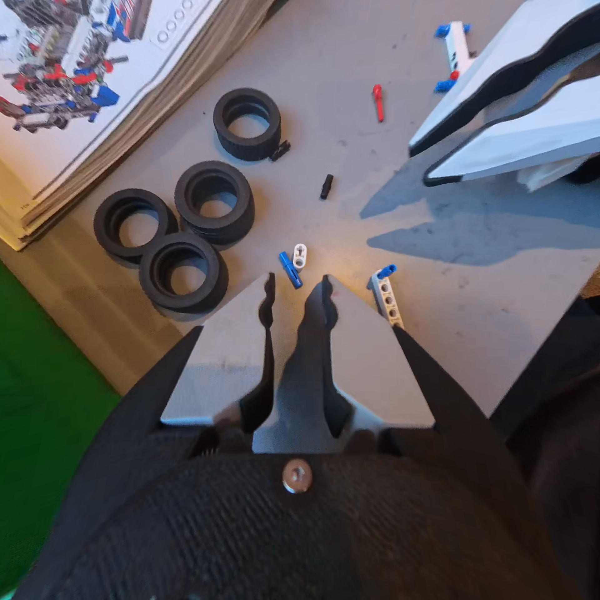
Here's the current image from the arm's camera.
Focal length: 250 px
Checking: how far is the short blue plastic pin at (290, 270) from the grey table at (454, 292)? Answer in a sentence.
As the crow flies, the short blue plastic pin at (290, 270) to the grey table at (454, 292) is 0.108m.
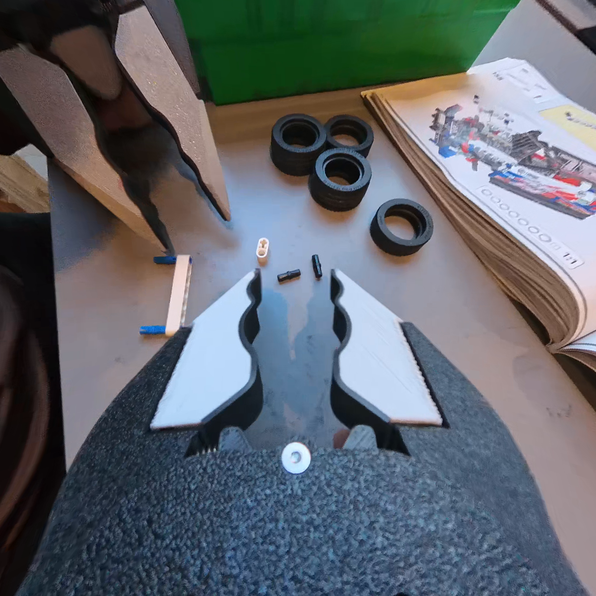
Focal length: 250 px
Checking: how far is the spot at pixel (531, 246) from the green bin at (322, 42)? Answer in a sentence.
As the crow flies, the spot at pixel (531, 246) to the green bin at (322, 42) is 0.219m.
